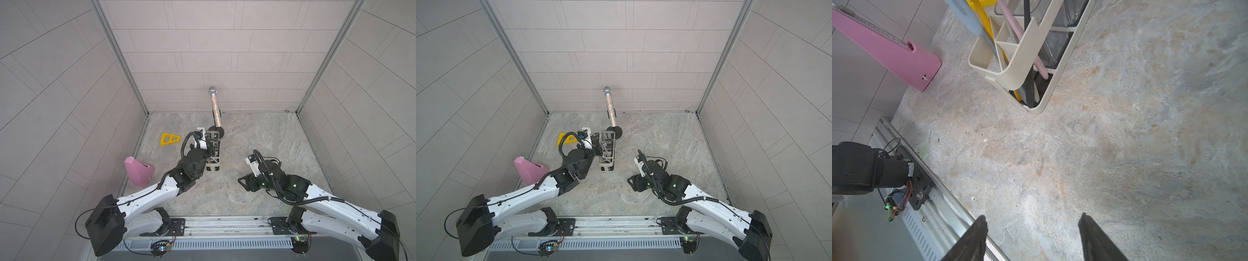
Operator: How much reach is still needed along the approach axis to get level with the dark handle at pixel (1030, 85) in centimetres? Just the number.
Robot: 17.0
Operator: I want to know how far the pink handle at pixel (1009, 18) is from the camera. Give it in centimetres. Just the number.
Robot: 18.0
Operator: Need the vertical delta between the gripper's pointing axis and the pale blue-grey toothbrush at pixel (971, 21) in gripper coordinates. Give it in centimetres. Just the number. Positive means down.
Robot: -12.7
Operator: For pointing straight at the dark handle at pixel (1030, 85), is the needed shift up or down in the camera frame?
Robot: up
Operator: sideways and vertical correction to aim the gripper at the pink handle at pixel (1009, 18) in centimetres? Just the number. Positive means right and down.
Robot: (-3.1, -13.1)
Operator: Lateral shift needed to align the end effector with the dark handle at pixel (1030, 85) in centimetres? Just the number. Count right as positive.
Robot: -0.8
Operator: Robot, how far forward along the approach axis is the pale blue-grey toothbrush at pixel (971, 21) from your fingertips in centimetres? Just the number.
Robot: 15.4
